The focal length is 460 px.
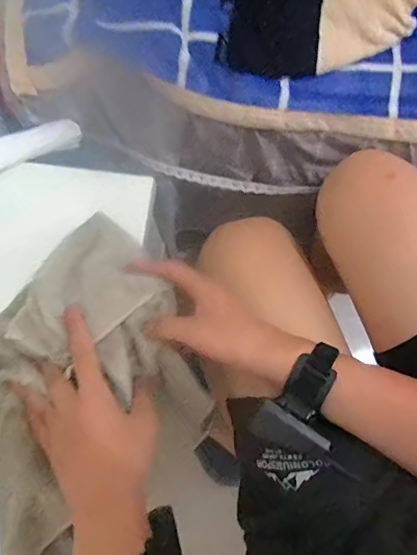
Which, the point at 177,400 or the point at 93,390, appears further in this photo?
the point at 177,400

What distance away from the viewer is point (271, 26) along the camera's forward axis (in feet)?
1.633

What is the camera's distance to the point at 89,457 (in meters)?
0.396

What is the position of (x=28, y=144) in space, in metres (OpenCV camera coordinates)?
(-0.200, -0.150, 0.518)

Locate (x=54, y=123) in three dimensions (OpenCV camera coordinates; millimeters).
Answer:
(-179, -180, 539)

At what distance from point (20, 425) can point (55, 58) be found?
0.376 meters

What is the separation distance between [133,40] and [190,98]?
82 millimetres

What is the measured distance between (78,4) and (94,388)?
393 millimetres

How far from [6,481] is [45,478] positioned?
0.036 metres

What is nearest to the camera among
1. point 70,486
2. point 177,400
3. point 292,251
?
point 70,486

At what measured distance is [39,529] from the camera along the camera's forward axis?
0.395m

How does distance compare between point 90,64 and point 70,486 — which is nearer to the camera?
point 70,486

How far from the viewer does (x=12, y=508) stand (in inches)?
16.02

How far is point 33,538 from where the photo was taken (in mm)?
394

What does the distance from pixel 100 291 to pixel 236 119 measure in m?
0.255

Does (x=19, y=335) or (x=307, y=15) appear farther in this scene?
(x=307, y=15)

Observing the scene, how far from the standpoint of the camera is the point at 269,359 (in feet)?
1.318

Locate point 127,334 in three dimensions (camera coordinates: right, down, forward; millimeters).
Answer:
(-75, 53, 436)

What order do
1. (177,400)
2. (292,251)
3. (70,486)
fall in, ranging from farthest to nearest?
1. (292,251)
2. (177,400)
3. (70,486)

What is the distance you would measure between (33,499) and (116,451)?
0.085 metres

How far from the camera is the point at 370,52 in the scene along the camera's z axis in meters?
0.508

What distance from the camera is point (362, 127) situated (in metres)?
0.525

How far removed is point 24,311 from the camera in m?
0.436
